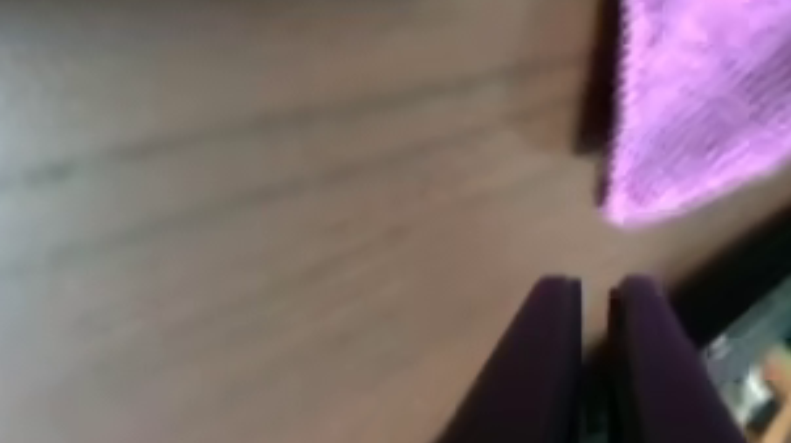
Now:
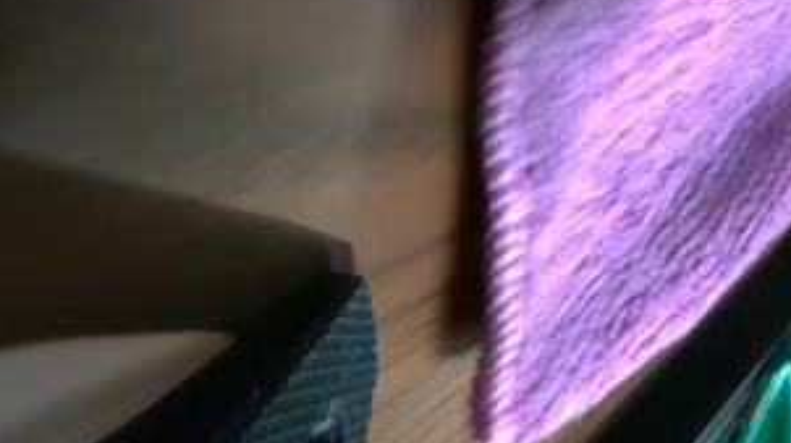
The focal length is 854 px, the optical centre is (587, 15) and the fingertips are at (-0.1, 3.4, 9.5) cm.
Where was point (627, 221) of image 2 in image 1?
[721, 67]
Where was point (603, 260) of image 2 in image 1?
[699, 94]
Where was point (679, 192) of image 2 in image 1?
[766, 56]
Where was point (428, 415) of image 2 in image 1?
[563, 195]
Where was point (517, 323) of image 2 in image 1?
[633, 124]
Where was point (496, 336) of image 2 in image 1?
[616, 129]
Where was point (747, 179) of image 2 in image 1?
out of view
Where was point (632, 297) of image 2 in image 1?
[720, 126]
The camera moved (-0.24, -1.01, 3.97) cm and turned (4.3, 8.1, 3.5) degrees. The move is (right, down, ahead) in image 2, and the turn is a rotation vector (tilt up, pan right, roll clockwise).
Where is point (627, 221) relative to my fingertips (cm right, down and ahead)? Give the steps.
In image 1: (721, 67)
Lens distortion: small
With the camera's turn undone = (721, 67) rotated by (-4.3, -8.1, -3.5) degrees = (605, 126)
Shift in y = 126 − 221 = -95 px
Pixels from centre = 126 − 15 = 111 px
Depth = (focal length × move down − pixels from centre × move ahead) ÷ shift = (854 × (-1.01) − 111 × 3.97) ÷ (-95) = (-862.54 − 440.67) ÷ (-95) = -1303.21 ÷ (-95) = 13.7 cm
Right of the camera = (x − centre x) × depth ÷ focal length = (627 − 587) × 13.7 ÷ 854 = 0.6 cm
Down from the camera = (y − centre y) × depth ÷ focal length = (221 − 15) × 13.7 ÷ 854 = 3.3 cm
From the fingertips = (right, down, depth) − fingertips = (0.6, 3.3, 13.7) − (-0.1, 3.4, 9.5) = (0.7, -0.1, 4.2) cm
Between the fingers? no
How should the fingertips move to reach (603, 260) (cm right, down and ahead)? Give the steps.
In image 1: (699, 94)
Lens distortion: small
With the camera's turn undone = (699, 94) rotated by (-4.3, -8.1, -3.5) degrees = (585, 155)
Shift in y = 155 − 260 = -105 px
Pixels from centre = 155 − 15 = 140 px
Depth = (focal length × move down − pixels from centre × move ahead) ÷ shift = (854 × (-1.01) − 140 × 3.97) ÷ (-105) = (-862.54 − 555.8) ÷ (-105) = -1418.34 ÷ (-105) = 13.5 cm
Right of the camera = (x − centre x) × depth ÷ focal length = (603 − 587) × 13.5 ÷ 854 = 0.3 cm
Down from the camera = (y − centre y) × depth ÷ focal length = (260 − 15) × 13.5 ÷ 854 = 3.9 cm
From the fingertips = (right, down, depth) − fingertips = (0.3, 3.9, 13.5) − (-0.1, 3.4, 9.5) = (0.4, 0.5, 4.0) cm
Between the fingers? no
